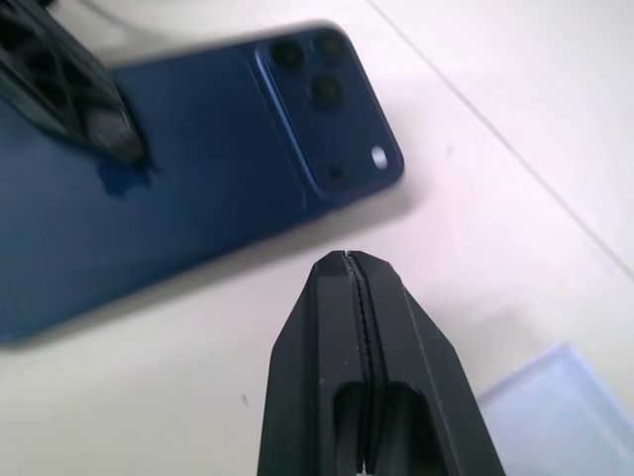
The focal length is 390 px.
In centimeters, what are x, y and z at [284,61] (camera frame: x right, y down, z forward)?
(-1.1, -7.0, 15.4)

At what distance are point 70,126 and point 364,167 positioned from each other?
0.340 feet

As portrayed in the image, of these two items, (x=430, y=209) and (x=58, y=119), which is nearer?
(x=58, y=119)

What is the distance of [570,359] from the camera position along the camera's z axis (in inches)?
6.25

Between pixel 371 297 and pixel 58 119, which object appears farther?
pixel 58 119

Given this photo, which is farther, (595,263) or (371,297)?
(595,263)

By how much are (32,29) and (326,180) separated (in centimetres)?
10.1

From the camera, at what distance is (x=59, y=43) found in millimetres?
110

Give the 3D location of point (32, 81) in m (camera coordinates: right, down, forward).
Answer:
(-0.077, -0.043, 0.107)

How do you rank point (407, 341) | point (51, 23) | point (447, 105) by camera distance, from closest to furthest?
point (407, 341)
point (51, 23)
point (447, 105)

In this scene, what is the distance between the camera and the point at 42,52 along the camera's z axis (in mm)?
107

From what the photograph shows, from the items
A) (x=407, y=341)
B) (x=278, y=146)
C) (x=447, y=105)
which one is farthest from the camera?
(x=447, y=105)

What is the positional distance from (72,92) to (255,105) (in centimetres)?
6.0

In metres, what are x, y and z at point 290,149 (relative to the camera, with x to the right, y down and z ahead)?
(-0.008, -0.034, 0.149)

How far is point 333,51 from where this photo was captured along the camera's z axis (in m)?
0.164

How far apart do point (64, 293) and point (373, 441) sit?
106mm

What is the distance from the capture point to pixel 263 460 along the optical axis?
0.172 ft

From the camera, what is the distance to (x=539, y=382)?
0.496 feet

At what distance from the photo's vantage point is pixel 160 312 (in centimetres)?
13.3

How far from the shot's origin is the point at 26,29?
10.5 centimetres

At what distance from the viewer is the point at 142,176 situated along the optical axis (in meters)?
0.127

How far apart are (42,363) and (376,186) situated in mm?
134

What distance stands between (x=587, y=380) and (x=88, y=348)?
0.187 meters
